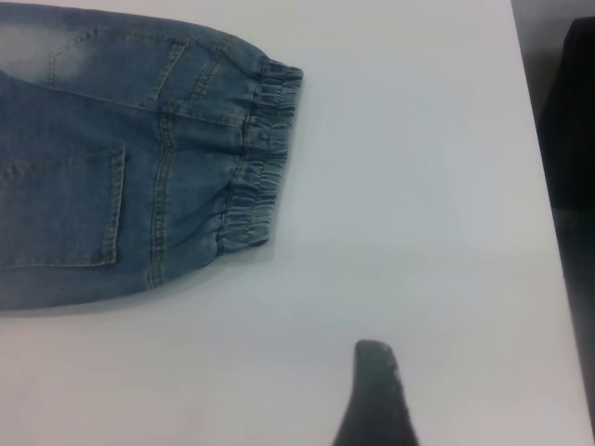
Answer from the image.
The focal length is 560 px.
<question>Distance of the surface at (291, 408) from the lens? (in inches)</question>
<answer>15.8 in</answer>
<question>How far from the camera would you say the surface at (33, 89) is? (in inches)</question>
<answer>22.2 in</answer>
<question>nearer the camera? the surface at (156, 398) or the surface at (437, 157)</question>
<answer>the surface at (156, 398)</answer>
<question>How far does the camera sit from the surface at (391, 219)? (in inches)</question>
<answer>19.0 in</answer>
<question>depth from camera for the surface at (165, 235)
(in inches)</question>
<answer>18.4 in</answer>
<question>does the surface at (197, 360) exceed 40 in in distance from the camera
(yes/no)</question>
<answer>no</answer>
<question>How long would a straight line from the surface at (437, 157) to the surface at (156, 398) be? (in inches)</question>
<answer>12.5 in</answer>
